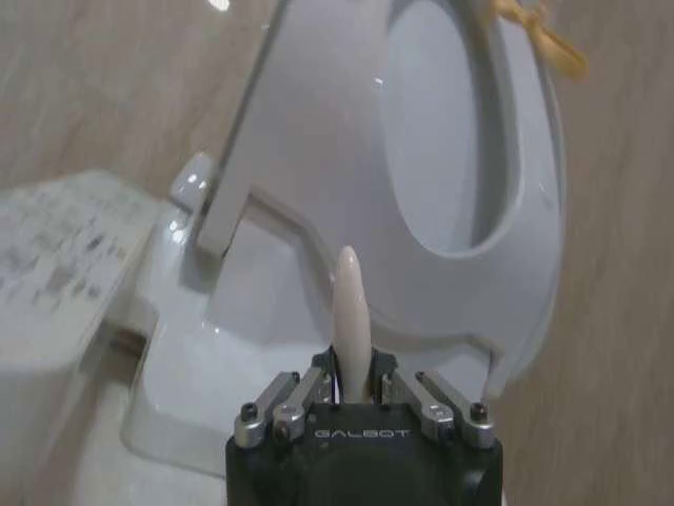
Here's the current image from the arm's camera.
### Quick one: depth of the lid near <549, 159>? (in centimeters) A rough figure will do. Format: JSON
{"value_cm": 44}

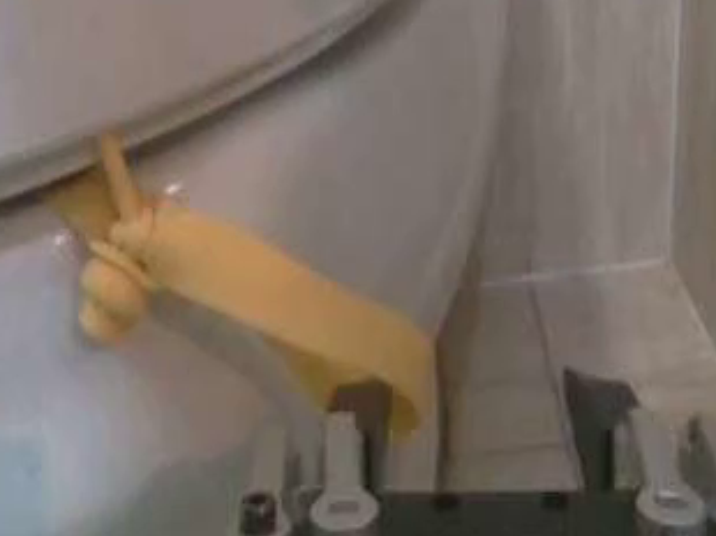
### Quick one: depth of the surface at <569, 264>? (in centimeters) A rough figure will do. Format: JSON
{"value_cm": 85}

